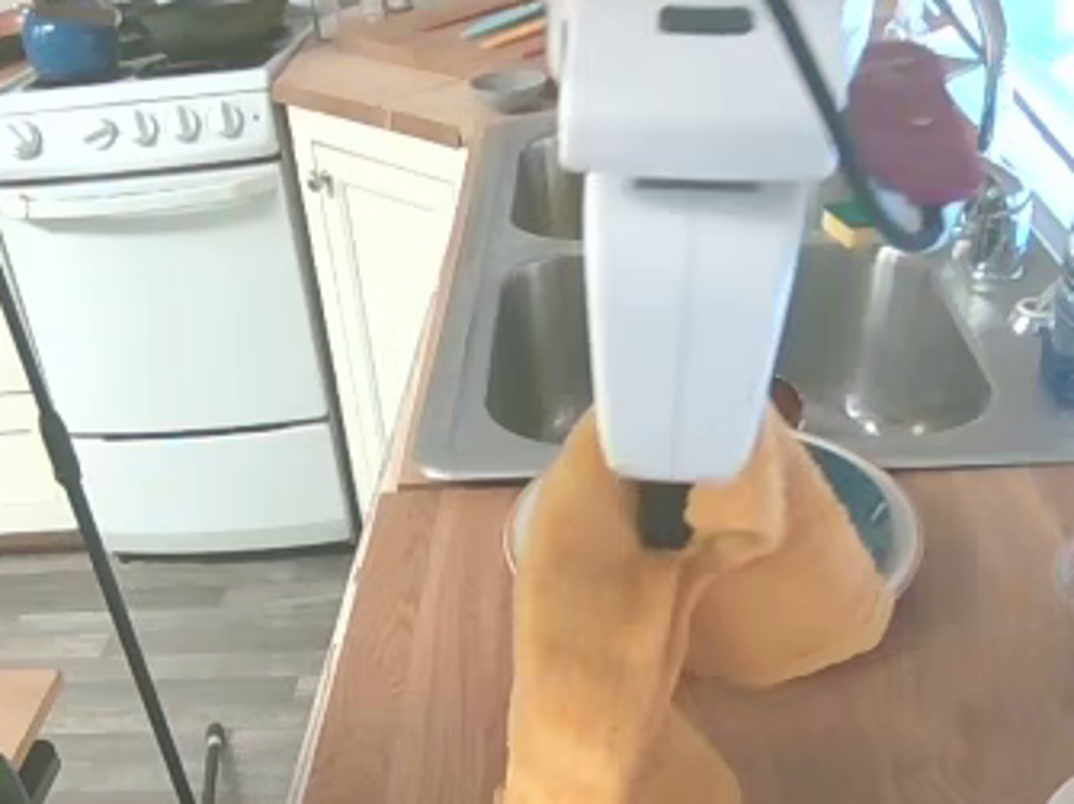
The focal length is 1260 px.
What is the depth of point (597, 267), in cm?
29.8
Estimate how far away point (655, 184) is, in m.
0.298
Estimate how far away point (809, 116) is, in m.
0.278
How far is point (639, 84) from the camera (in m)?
0.285
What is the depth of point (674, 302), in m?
0.297
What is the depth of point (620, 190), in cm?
29.8
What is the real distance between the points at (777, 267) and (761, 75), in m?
0.043
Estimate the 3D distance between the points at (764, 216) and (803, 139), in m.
0.020
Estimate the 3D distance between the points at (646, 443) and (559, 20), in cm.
11.2
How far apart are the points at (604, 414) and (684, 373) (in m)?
0.023
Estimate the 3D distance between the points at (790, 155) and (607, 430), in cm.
8.0
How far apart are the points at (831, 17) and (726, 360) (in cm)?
8.5
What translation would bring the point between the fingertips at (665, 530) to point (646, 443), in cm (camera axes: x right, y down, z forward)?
-2.8, -2.9, -14.3
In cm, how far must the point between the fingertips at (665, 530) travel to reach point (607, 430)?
15.1
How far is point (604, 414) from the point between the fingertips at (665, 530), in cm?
15.4
